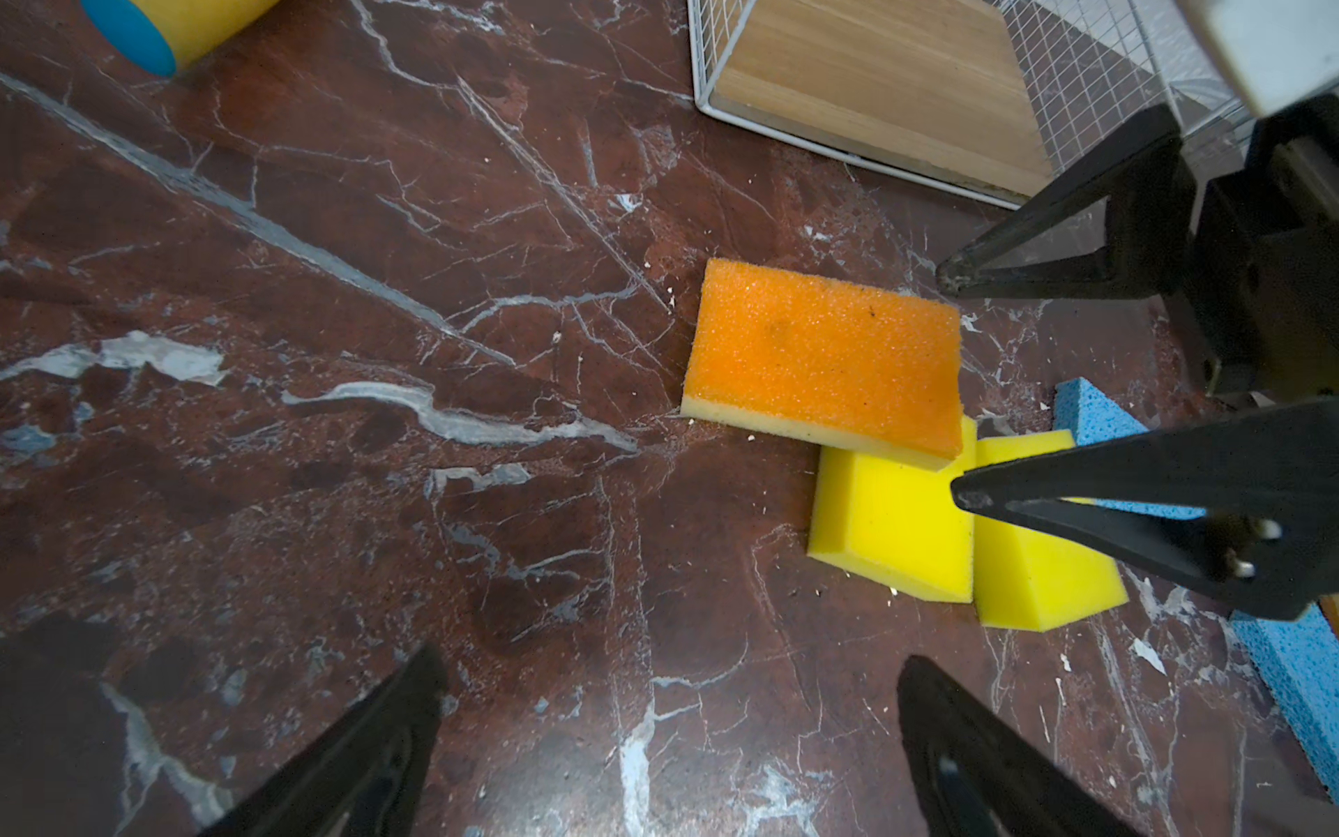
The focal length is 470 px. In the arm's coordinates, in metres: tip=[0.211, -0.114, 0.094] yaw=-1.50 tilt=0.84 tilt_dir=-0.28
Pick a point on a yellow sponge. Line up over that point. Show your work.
Yellow sponge: at (890, 530)
Where the gripper would land: (575, 639)
Gap right in the picture: about 0.129 m
Gap up in the picture: about 0.037 m
Picture right, in the arm's axes = (cos(yaw), sin(yaw)) = (cos(-1.50), sin(-1.50)) = (0.071, -0.997)
Picture up, in the arm's axes = (-sin(yaw), cos(yaw)) = (0.997, 0.071)
Move = gap right * picture right + gap up * picture up = 0.129 * (0.071, -0.997) + 0.037 * (0.997, 0.071) = (0.046, -0.126) m
New position = tip + move = (0.211, -0.114) + (0.046, -0.126) = (0.257, -0.240) m
Distance to move = sqrt(0.046^2 + (-0.126)^2) = 0.134 m
Lined up before the move (within 0.02 m)? 0.134 >= 0.02, so no
